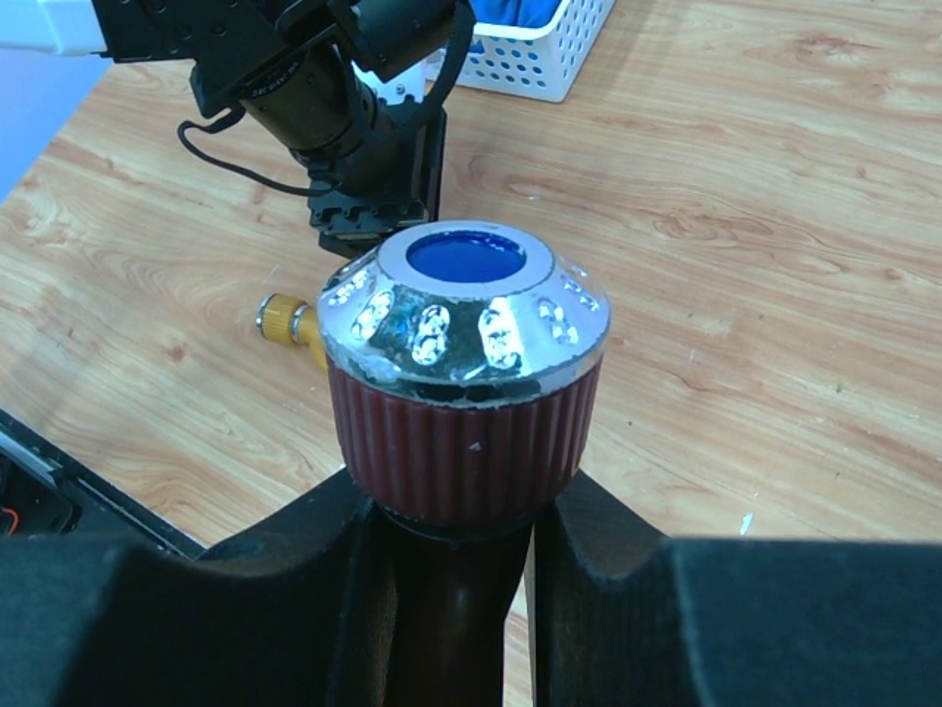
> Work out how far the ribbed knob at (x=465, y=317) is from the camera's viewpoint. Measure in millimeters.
75 mm.
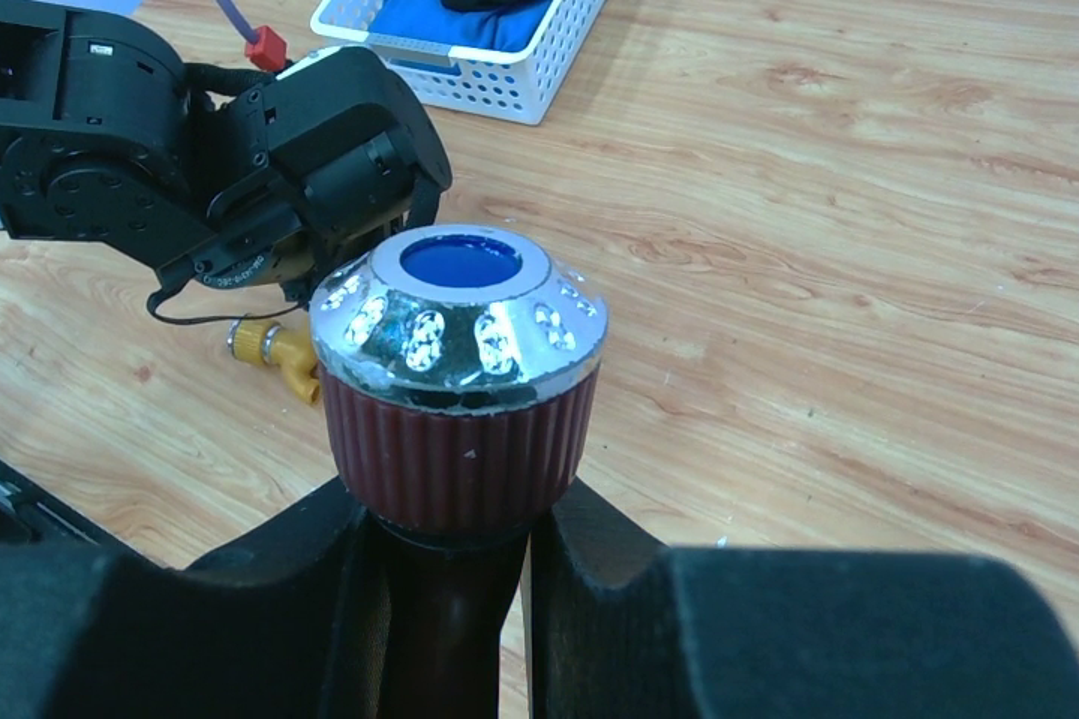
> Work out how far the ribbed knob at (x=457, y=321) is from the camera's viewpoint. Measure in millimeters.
75 mm.
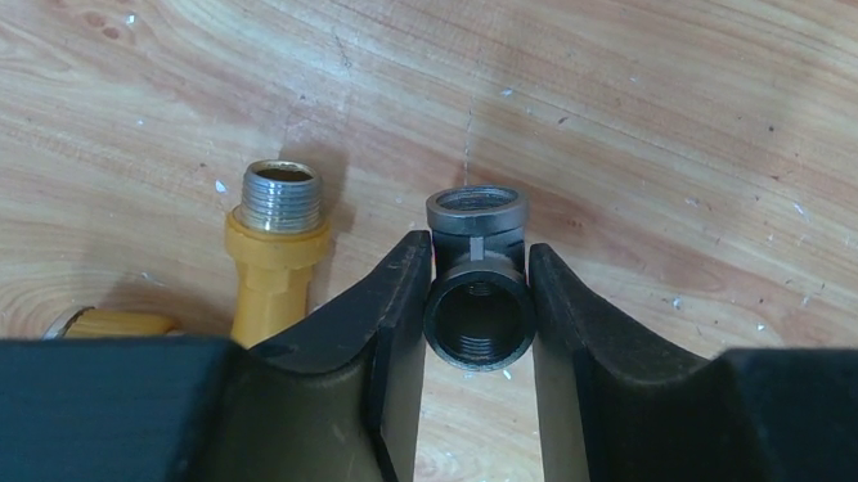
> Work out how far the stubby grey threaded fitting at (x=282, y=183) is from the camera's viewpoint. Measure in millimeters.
142 mm.
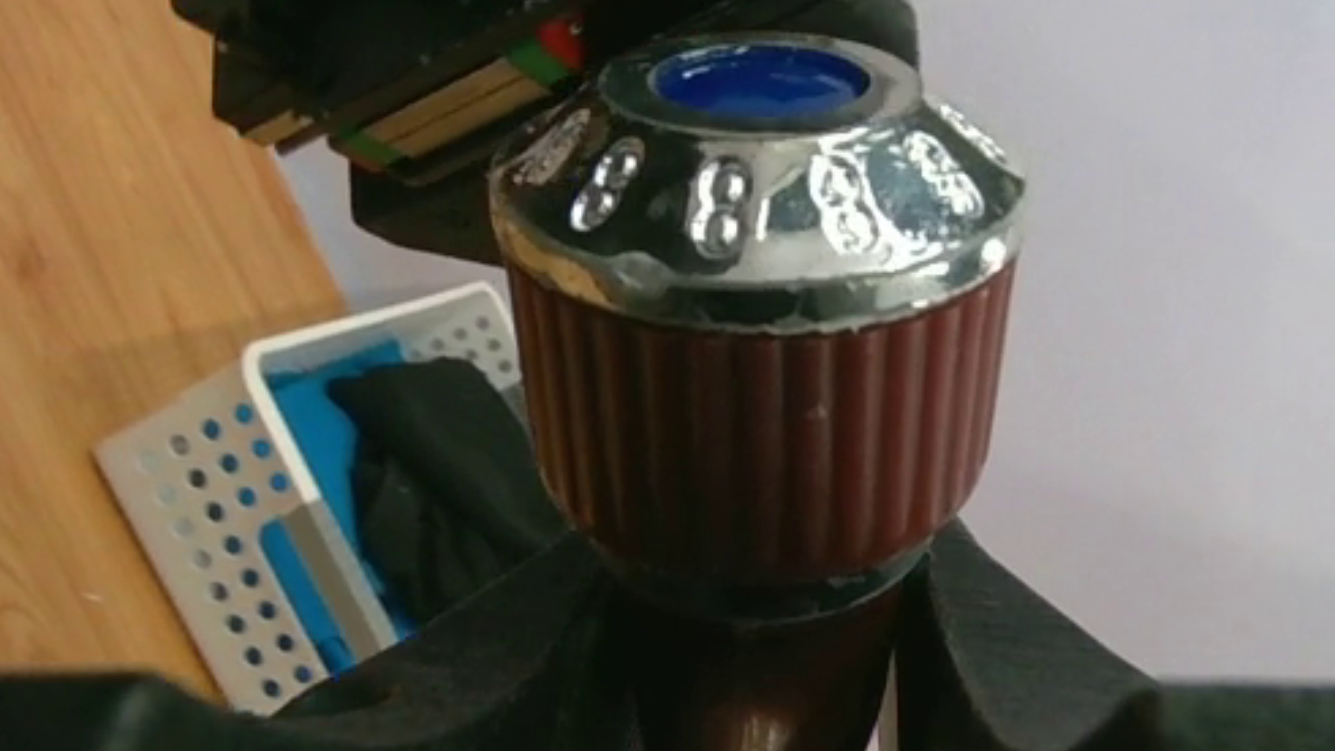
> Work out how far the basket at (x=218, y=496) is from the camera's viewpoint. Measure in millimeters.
455 mm.
